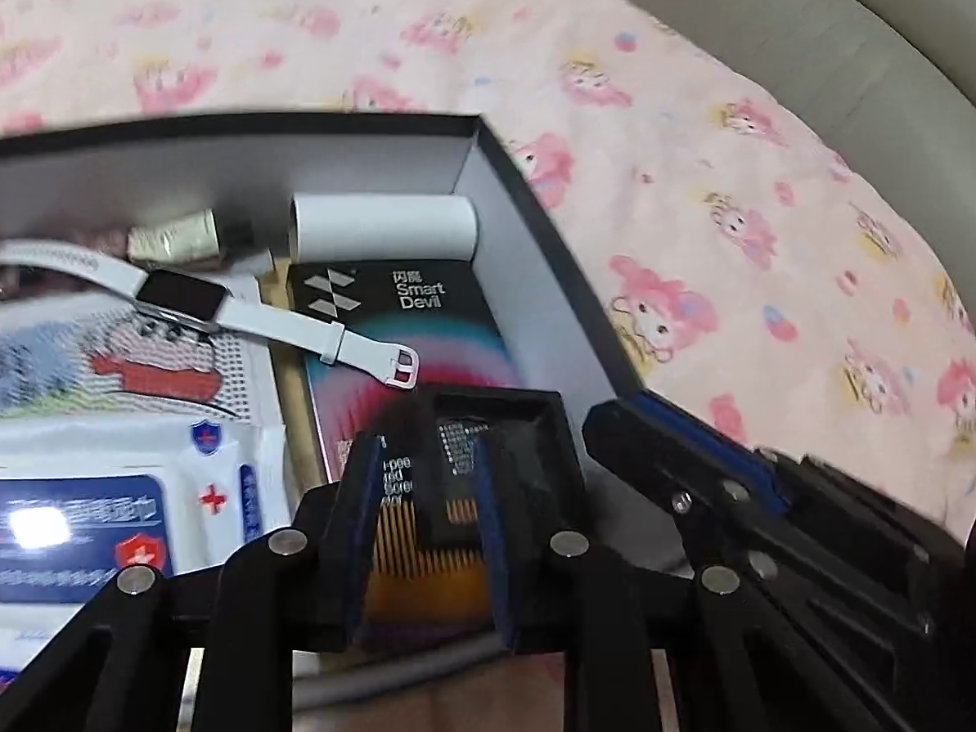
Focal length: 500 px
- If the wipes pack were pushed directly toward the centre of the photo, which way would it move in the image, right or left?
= right
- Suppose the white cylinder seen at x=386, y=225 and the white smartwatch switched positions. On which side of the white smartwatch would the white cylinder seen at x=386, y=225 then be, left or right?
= left
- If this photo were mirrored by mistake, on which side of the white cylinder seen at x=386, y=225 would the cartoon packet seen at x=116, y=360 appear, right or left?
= right
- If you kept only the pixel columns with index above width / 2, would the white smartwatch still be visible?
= no
